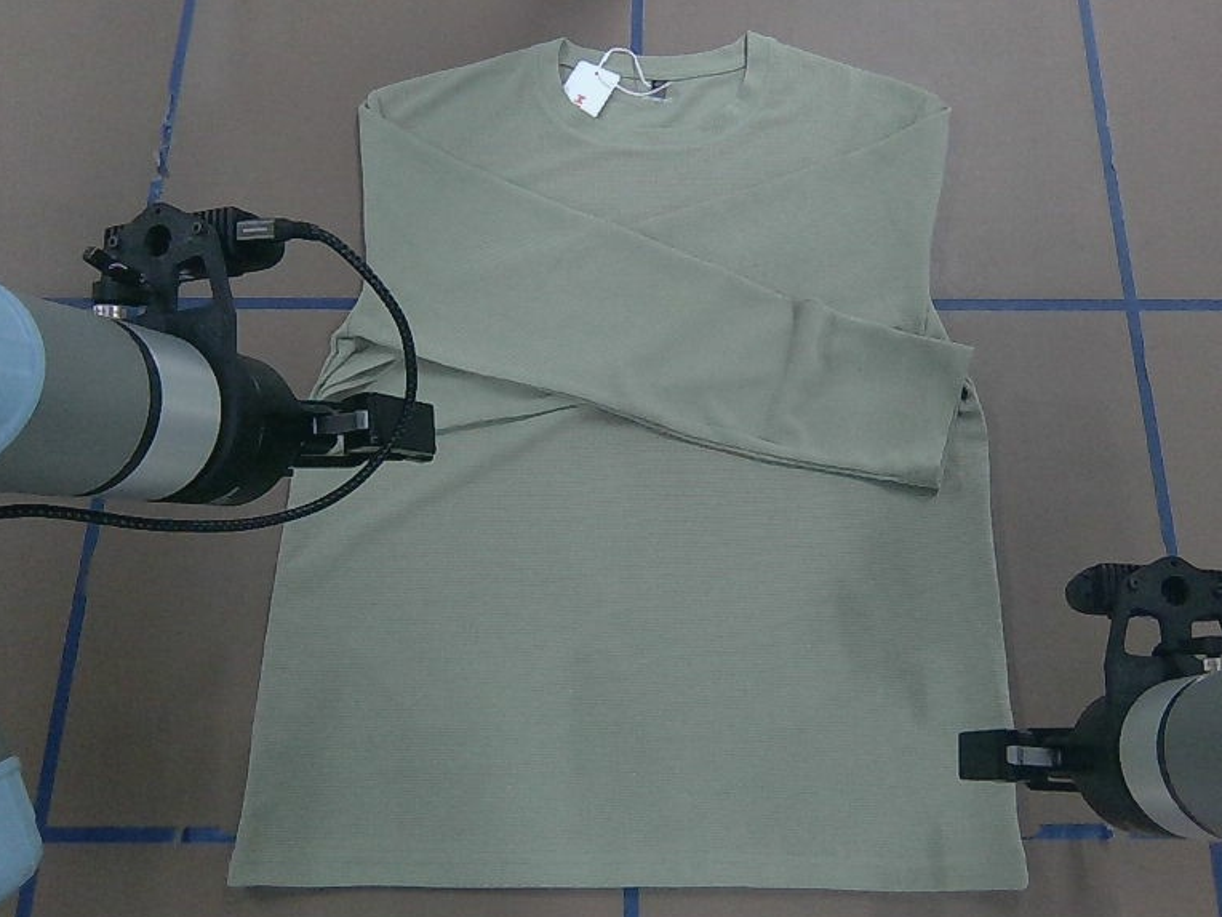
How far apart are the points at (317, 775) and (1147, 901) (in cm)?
56.4
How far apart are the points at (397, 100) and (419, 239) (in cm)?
14.2
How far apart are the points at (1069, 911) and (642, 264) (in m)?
0.560
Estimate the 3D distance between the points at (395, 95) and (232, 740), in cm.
54.1
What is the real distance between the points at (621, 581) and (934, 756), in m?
0.251
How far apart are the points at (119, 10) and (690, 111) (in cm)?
51.6
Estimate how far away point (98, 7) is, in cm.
99.3
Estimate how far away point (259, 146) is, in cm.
94.3
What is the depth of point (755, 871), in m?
0.743
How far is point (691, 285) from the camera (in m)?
0.896
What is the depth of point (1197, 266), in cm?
91.8
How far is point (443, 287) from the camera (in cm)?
89.3
